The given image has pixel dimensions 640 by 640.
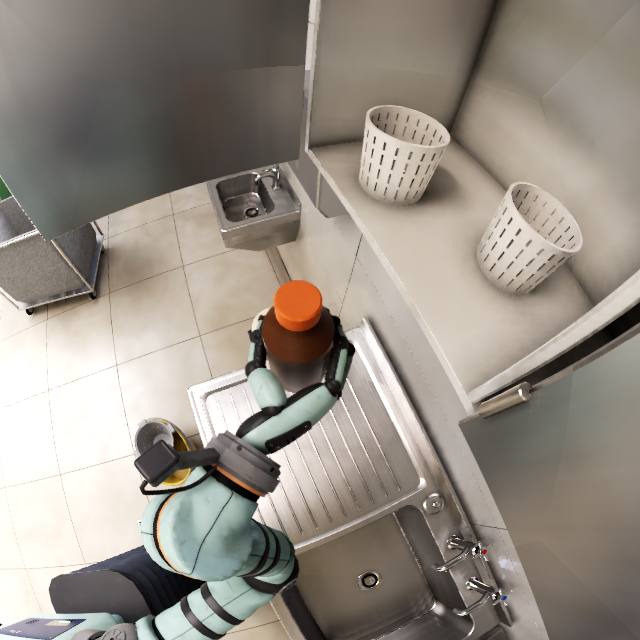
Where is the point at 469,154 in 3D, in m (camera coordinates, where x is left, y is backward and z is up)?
(-0.231, -0.420, 0.256)

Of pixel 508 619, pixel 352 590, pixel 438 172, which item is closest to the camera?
pixel 438 172

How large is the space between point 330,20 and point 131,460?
209.3cm

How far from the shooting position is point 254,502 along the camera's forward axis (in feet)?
0.720

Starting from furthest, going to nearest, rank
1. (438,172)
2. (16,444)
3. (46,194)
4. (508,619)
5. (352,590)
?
1. (16,444)
2. (352,590)
3. (508,619)
4. (438,172)
5. (46,194)

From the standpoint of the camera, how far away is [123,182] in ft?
0.955

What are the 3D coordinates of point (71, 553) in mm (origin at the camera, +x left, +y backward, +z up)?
(1547, -1215, -1454)

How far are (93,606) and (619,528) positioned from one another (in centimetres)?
98.5

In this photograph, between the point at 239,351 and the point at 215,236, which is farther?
the point at 215,236

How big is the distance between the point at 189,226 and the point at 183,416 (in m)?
1.502

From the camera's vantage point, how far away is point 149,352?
1899 millimetres

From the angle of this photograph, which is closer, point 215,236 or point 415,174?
point 415,174

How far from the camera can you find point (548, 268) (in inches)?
9.71

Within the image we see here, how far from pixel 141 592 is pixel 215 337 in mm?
1616

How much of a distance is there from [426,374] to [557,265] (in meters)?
0.609

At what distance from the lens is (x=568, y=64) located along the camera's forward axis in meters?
0.205

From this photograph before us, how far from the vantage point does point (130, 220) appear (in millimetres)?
2408

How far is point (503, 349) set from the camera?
0.878 ft

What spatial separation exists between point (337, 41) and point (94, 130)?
0.265 meters

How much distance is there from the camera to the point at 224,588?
344 mm

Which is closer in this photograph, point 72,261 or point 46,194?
point 46,194

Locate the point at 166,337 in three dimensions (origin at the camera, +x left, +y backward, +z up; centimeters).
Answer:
(100.4, -195.8, -11.4)

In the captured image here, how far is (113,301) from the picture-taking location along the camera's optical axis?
2.041 meters
